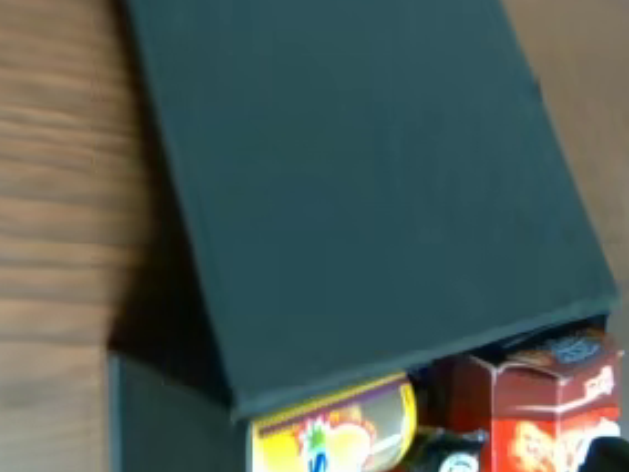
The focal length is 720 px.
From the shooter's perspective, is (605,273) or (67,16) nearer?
(67,16)

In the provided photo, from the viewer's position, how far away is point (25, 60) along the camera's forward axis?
0.22 m

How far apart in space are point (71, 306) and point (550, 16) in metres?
0.31

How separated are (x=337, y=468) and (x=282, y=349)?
70 mm

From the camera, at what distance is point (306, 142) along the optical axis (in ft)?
0.77

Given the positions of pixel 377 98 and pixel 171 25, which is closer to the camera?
pixel 171 25

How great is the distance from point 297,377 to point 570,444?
0.430 feet

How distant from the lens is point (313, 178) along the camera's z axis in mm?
233

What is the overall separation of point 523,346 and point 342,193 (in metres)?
0.11

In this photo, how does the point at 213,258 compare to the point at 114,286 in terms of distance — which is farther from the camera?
the point at 114,286

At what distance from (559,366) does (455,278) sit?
5.7cm

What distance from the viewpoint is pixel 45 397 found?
23.9cm

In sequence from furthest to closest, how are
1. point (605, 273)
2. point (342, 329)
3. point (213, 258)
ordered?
point (605, 273)
point (342, 329)
point (213, 258)

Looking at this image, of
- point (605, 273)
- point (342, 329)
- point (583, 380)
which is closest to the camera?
point (342, 329)

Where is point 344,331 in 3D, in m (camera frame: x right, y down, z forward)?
(0.008, 0.029, 0.220)

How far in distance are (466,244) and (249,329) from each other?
0.10 m

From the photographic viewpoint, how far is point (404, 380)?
0.28 m

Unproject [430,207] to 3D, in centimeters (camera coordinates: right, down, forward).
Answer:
(4.1, -1.0, 26.4)

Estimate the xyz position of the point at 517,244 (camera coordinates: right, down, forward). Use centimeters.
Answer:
(7.7, 0.3, 28.7)

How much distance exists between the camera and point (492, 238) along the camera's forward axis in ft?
0.92

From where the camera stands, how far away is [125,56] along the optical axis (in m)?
0.24

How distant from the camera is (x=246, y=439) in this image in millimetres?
193

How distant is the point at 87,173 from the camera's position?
0.782 ft
